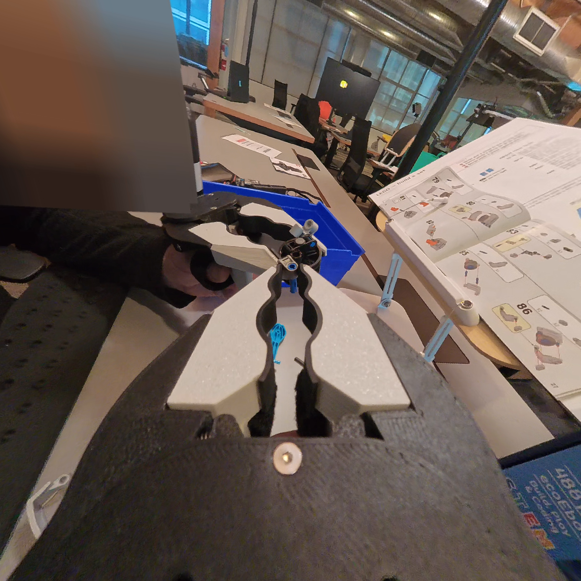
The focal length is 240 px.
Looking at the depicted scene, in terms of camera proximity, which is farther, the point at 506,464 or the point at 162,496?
the point at 506,464

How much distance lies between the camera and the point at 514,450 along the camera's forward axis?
359 millimetres

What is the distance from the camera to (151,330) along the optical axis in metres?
0.324

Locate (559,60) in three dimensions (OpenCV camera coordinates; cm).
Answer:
(440.6, -376.2, 399.5)

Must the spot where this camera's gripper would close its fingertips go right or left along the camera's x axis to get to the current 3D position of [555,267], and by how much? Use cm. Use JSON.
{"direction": "right", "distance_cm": 28.0}

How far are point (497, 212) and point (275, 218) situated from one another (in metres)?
0.308

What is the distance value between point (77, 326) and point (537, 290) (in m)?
0.503

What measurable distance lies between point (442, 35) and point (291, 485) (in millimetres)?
7085

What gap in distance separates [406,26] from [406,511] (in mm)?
7300

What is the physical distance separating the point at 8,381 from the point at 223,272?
0.730 feet

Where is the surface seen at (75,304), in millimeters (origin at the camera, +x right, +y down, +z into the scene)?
(-262, 17, 297)

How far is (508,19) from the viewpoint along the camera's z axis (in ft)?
11.622

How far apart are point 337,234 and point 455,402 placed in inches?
19.57

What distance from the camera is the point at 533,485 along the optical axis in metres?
0.210

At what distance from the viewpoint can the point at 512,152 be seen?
0.389 metres

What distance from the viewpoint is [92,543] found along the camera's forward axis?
0.039 m

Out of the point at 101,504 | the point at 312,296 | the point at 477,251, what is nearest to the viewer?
the point at 101,504

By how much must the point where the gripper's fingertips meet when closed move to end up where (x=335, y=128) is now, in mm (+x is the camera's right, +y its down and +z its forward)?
(859, -3065, 4480)

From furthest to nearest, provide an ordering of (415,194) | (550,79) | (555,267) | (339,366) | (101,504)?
(550,79)
(415,194)
(555,267)
(339,366)
(101,504)

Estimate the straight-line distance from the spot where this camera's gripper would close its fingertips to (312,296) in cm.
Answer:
5.1

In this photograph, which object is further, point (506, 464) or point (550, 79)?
point (550, 79)

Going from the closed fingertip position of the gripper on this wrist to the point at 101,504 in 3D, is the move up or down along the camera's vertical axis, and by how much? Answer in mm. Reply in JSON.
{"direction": "down", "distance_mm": 53}

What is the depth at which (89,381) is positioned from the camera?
25.9cm

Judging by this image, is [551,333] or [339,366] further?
[551,333]

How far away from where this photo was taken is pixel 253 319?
91 millimetres

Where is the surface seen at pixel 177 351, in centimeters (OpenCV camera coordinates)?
(-3.6, 2.0, 7.8)

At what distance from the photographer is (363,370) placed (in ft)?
0.237
